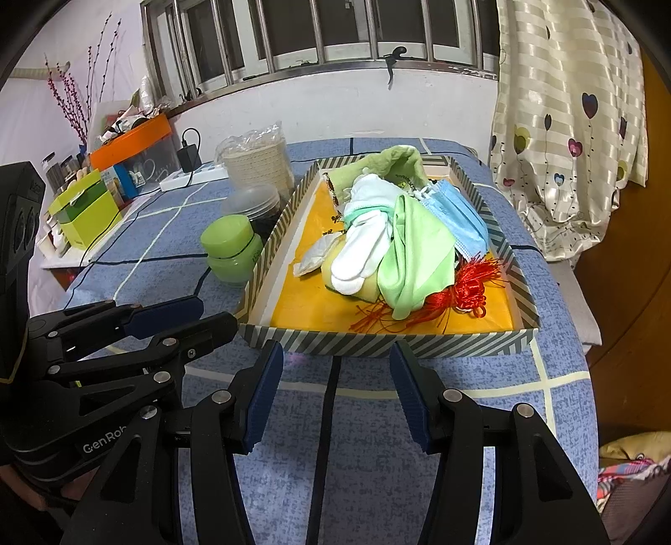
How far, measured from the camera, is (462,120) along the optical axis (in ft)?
1.747

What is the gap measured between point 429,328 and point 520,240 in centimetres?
17.9

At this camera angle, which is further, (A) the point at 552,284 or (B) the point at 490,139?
(B) the point at 490,139

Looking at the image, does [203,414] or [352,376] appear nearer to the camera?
[203,414]

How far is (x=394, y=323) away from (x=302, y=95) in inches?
26.01

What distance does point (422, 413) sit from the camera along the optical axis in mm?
71

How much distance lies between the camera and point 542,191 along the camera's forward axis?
1.569 ft

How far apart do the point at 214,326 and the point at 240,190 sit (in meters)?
0.220

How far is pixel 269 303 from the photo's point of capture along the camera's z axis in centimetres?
22.9

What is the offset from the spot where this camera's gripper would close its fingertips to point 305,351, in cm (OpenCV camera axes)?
(-2.2, 1.6, 6.0)

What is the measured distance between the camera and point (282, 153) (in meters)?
0.285

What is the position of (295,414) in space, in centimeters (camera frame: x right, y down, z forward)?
(-2.5, 8.8, 15.4)

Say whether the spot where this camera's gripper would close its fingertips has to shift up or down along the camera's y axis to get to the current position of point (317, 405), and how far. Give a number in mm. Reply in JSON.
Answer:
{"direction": "down", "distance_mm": 46}

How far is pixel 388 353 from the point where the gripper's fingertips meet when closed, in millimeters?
61

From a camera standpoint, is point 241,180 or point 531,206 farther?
point 531,206

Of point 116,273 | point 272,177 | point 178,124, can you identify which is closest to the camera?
point 272,177

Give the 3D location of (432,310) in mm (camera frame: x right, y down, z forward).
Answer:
(76, 23, 188)

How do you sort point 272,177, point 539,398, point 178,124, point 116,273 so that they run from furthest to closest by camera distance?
point 178,124, point 116,273, point 272,177, point 539,398

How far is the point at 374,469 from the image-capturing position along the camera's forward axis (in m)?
0.124

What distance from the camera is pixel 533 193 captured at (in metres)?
0.532

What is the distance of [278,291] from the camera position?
0.789 feet

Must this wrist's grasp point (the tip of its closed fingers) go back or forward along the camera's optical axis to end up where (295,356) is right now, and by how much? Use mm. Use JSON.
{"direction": "forward", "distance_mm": 63}

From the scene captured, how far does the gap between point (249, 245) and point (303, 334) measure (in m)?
0.117

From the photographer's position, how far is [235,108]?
0.599 meters

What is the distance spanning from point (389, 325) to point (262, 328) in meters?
0.096

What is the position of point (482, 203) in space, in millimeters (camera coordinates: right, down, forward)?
(172, -90, 254)

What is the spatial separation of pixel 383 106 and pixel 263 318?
2.055 ft
